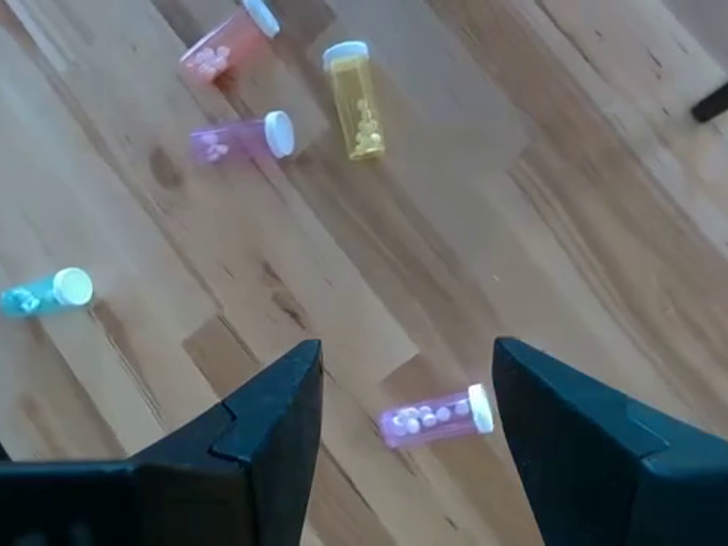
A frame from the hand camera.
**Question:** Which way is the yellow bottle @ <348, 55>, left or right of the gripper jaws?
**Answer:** Left

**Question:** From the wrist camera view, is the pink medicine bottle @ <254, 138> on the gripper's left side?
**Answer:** Yes

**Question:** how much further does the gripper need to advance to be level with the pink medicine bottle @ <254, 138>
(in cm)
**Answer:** Approx. 23.2 cm

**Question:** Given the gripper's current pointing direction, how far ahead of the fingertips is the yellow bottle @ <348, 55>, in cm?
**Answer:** Approx. 22.2 cm

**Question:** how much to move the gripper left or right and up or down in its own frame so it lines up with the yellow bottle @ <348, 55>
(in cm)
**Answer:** Left by 2.4 cm, up by 7.4 cm

